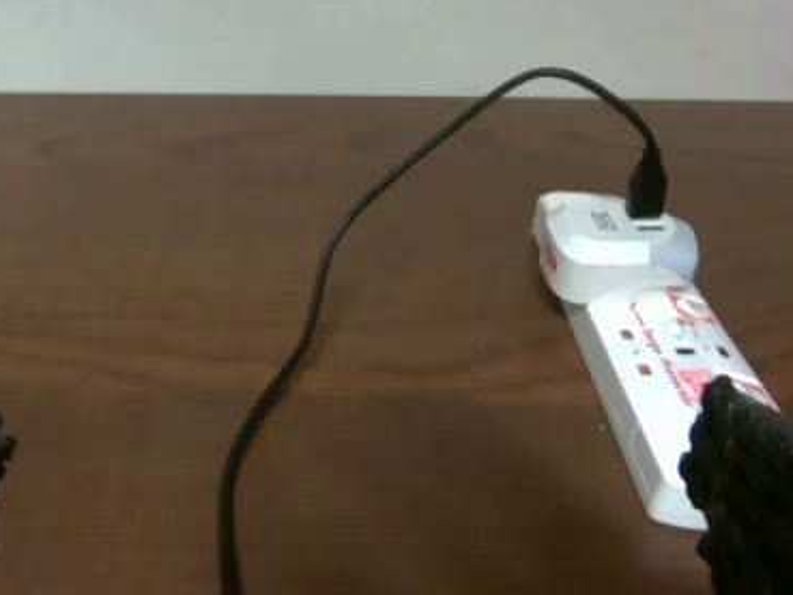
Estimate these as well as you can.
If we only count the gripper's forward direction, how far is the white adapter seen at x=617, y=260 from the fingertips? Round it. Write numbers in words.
Twenty centimetres.
